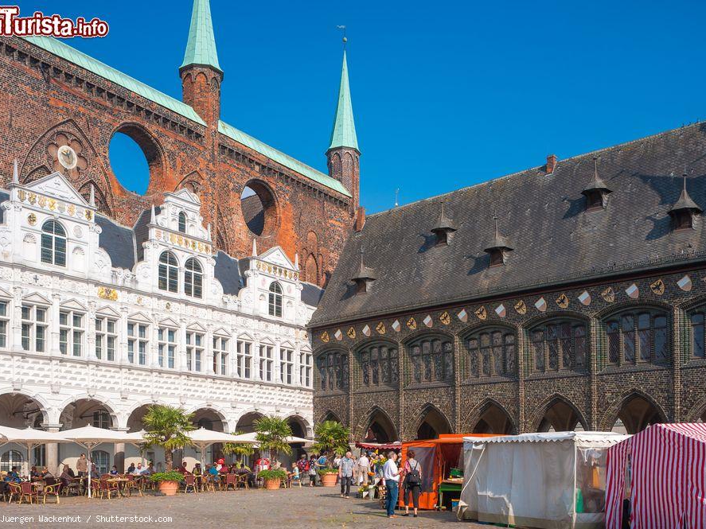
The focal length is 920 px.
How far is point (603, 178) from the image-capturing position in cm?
3815

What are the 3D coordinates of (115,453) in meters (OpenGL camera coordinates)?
(-8.90, -7.11, -34.28)

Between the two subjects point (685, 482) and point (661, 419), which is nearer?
point (685, 482)

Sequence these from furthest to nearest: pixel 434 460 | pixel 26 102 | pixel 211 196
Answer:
pixel 211 196 → pixel 26 102 → pixel 434 460

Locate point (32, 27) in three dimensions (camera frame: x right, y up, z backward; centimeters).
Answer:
(-1150, 851, -3272)

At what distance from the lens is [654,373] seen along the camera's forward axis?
106 feet

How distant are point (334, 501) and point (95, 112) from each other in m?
19.6

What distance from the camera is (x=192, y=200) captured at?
38741mm

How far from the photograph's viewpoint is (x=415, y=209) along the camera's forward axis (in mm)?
46256

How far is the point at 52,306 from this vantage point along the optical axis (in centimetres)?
3189

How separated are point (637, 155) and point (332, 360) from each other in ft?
54.8

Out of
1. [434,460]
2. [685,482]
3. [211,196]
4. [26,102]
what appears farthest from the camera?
[211,196]

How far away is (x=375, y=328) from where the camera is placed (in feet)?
137

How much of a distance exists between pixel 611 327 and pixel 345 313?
13691 millimetres

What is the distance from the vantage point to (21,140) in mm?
34179

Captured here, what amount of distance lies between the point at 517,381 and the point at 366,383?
27.5 feet

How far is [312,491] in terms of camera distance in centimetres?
3264

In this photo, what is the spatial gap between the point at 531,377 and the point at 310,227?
17249mm

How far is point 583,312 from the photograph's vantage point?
112 feet

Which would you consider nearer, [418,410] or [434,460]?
[434,460]

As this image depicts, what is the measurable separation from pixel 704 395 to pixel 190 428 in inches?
705

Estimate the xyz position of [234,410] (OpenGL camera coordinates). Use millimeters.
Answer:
(-5099, -6262, -39322)

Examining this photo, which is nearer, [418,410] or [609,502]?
[609,502]
